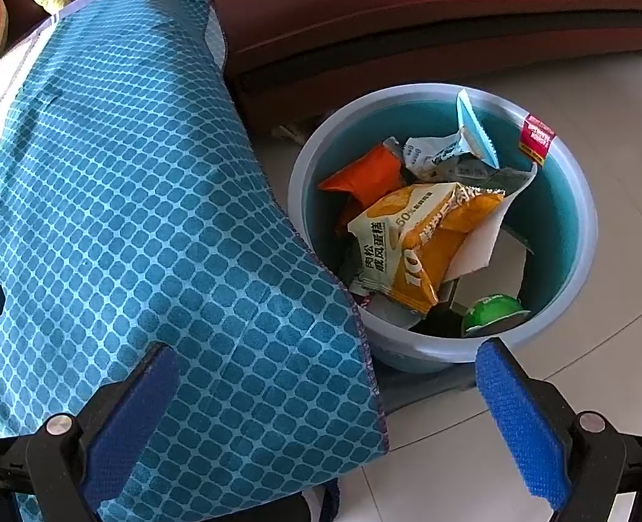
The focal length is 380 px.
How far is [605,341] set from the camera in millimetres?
572

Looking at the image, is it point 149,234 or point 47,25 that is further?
point 47,25

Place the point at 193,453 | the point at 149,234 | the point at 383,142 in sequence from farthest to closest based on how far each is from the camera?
1. the point at 383,142
2. the point at 149,234
3. the point at 193,453

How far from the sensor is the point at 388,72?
0.680 m

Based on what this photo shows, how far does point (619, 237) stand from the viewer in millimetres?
650

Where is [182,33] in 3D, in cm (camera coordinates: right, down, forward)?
(-14.2, -22.8, 31.7)

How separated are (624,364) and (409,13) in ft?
2.518

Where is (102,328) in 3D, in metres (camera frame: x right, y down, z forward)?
(-0.116, 0.037, 0.178)

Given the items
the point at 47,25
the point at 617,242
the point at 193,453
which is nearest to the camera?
the point at 193,453

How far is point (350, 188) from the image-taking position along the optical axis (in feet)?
0.996

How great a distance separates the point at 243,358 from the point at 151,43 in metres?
0.302

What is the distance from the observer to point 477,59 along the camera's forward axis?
692 mm

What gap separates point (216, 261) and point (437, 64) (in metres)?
0.706

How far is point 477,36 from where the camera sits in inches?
25.10

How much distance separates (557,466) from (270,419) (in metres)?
0.153

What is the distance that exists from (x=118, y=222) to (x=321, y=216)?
6.42 inches

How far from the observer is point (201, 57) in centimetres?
31.1

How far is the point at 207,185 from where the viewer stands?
0.206 metres

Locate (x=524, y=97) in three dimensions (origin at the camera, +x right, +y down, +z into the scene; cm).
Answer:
(53.8, -42.4, 83.3)

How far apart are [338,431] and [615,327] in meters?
0.685

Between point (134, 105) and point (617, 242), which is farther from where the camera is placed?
point (617, 242)

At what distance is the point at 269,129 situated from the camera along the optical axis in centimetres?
72.5

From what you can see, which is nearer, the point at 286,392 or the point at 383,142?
the point at 286,392
